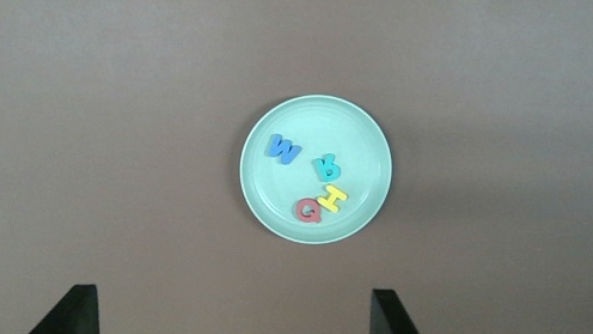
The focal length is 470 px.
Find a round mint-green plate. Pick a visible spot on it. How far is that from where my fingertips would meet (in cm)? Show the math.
Where the fingertips would meet: pixel (235, 312), depth ~ 16.4 cm
Round mint-green plate: pixel (325, 125), depth ~ 62.1 cm
Forward = object depth - fingertip depth = 62.1 - 16.4 = 45.7 cm
Right of the fingertips ~ 9.2 cm
Down from the fingertips ~ -7.8 cm
Straight-line distance = sqrt(forward**2 + right**2 + down**2) = sqrt(45.7**2 + 9.2**2 + (-7.8)**2) = 47.3 cm
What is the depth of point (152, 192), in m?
0.639
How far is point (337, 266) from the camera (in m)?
0.653
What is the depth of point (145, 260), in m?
0.652
